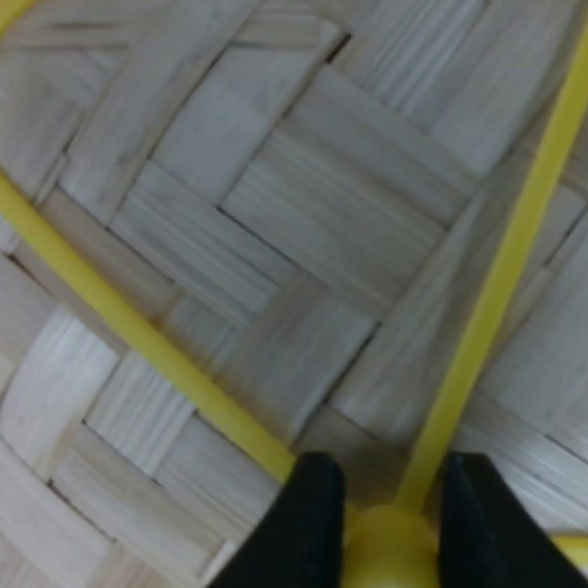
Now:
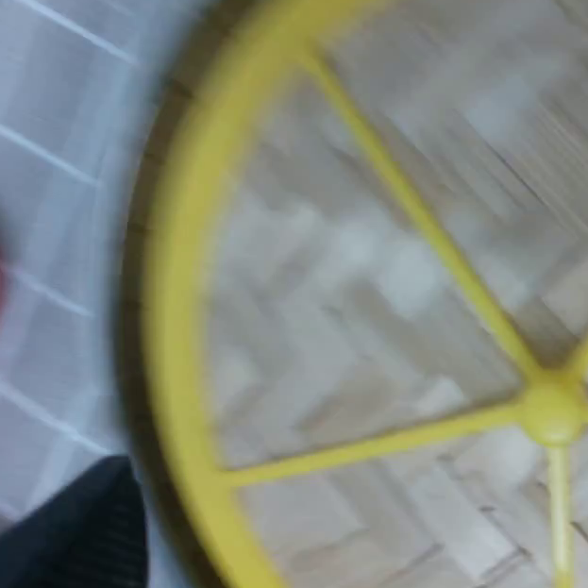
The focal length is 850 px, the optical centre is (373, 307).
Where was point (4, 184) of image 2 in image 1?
out of view
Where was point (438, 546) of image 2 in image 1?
out of view
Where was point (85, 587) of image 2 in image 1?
on the gripper
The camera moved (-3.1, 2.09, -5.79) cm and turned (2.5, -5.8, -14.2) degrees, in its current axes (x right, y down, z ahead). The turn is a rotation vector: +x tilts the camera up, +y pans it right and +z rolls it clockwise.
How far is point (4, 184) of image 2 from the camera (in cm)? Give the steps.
In image 1: out of view, so can't triangulate
Depth by eye ≈ 30.9 cm
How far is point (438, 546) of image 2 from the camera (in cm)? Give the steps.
In image 1: out of view, so can't triangulate
Depth by eye ≈ 21.5 cm
